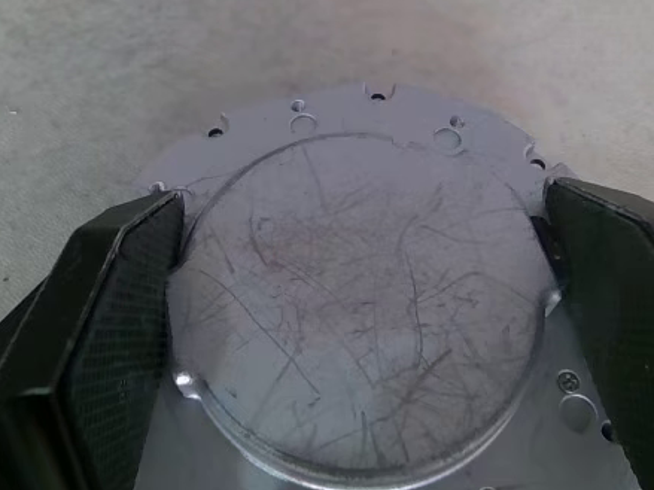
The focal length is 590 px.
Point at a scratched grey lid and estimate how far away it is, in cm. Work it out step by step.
Location: (361, 285)
Edge pixels: (172, 324), (544, 257)
Span in pixels = sqrt((544 - 172)^2 + (324 - 257)^2) = 378 px
True span: about 5.8 cm
Distance = focal length * true span / span in pixels = 590 * 5.8 / 378 = 9.1 cm
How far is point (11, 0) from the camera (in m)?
0.18
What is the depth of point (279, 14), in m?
0.17
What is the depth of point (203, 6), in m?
0.17
